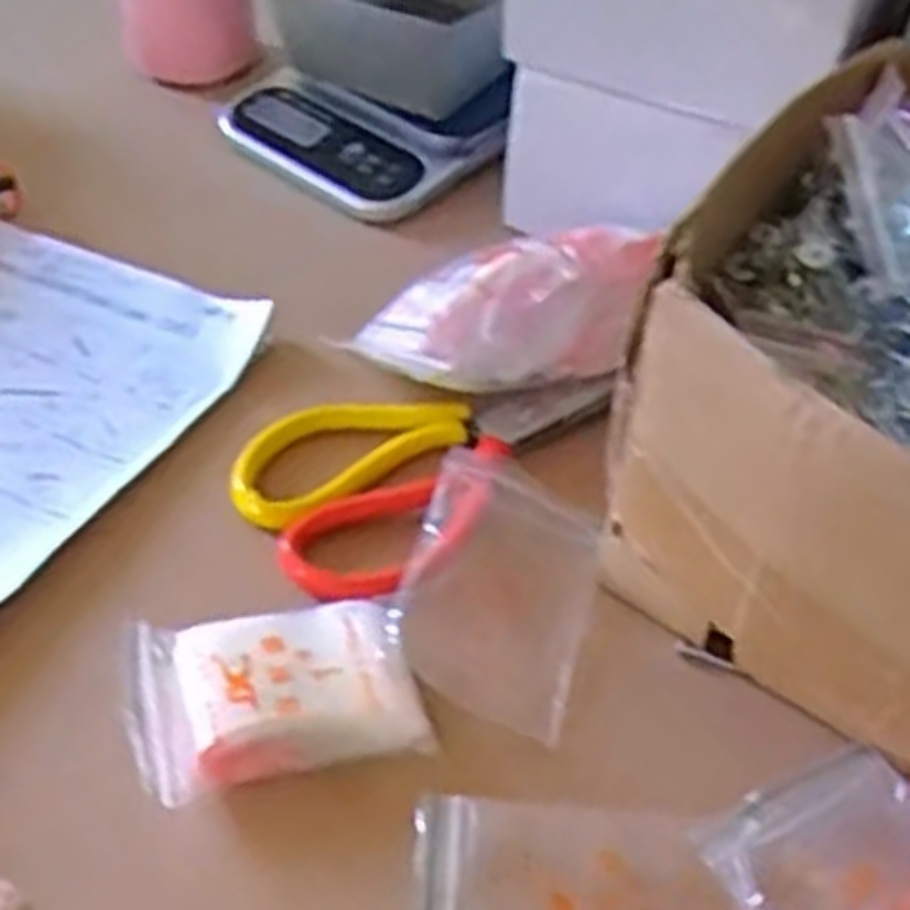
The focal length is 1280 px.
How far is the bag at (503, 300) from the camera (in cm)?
61.0
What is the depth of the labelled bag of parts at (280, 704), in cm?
48.0
